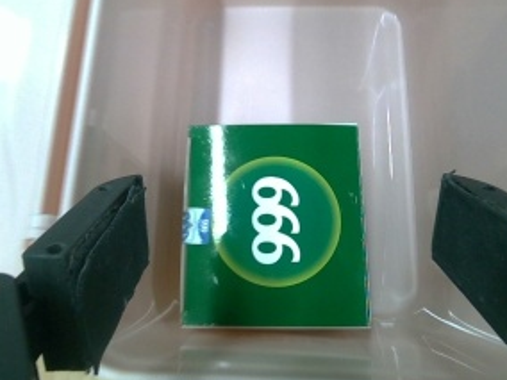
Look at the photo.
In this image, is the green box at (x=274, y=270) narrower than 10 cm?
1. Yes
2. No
1.
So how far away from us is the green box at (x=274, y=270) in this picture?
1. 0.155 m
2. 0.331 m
1.
